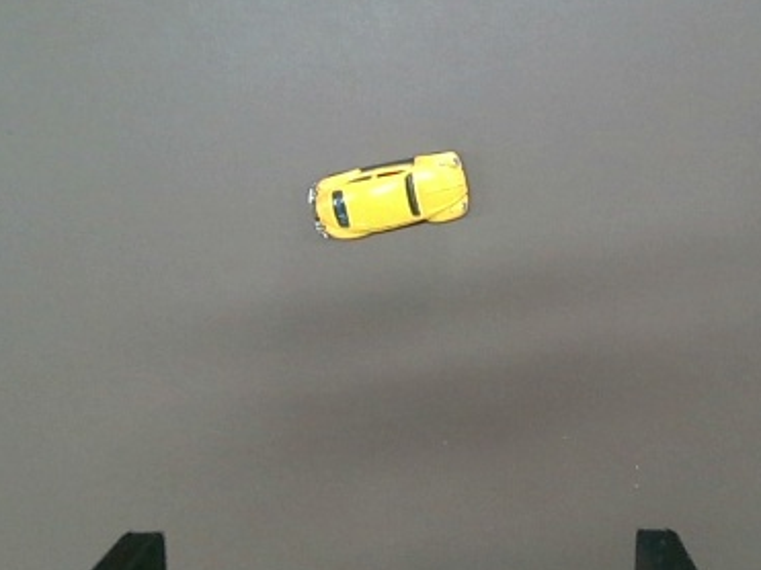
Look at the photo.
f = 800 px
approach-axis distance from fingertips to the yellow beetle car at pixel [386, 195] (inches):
15.1
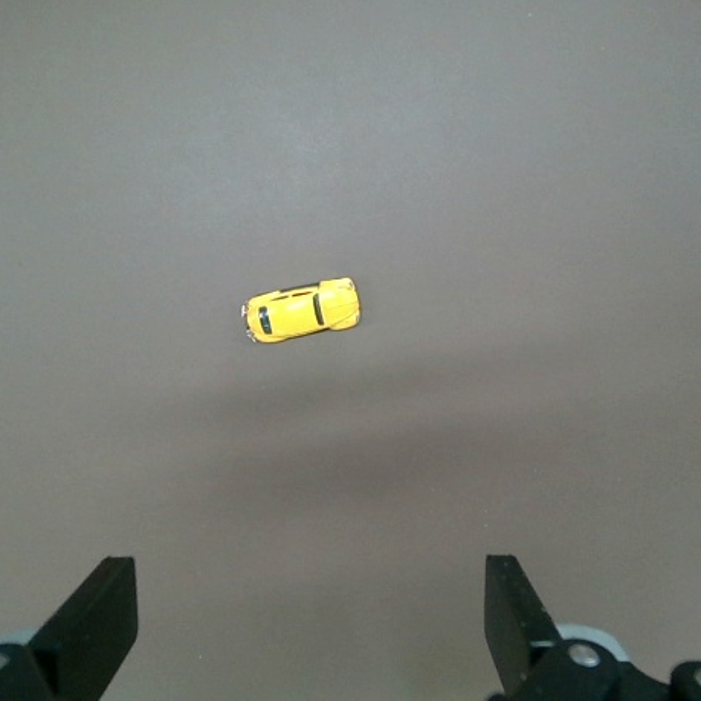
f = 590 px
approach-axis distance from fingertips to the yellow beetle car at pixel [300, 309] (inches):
15.2
